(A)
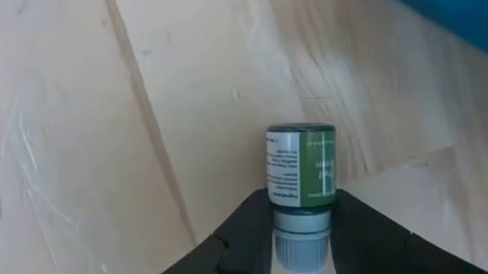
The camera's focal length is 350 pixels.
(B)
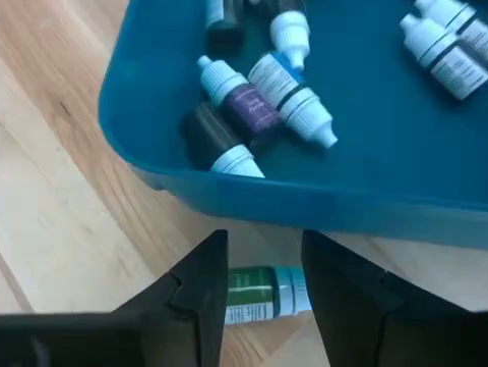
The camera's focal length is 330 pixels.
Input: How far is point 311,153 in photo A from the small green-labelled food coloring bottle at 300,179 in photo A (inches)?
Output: Just about 0.3 inches.
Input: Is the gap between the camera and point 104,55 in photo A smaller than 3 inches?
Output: no
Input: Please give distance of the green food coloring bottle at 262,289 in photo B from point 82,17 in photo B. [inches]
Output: Roughly 6.5 inches in a straight line.
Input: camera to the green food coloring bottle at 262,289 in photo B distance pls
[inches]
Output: About 4.5 inches from the camera.
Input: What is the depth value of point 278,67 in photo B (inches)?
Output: Point 278,67 in photo B sits about 5.5 inches away.
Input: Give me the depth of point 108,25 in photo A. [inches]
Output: Around 4.2 inches.
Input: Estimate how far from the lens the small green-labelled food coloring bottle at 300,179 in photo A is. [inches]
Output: 3.7 inches, roughly.
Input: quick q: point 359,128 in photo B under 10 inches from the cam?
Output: yes
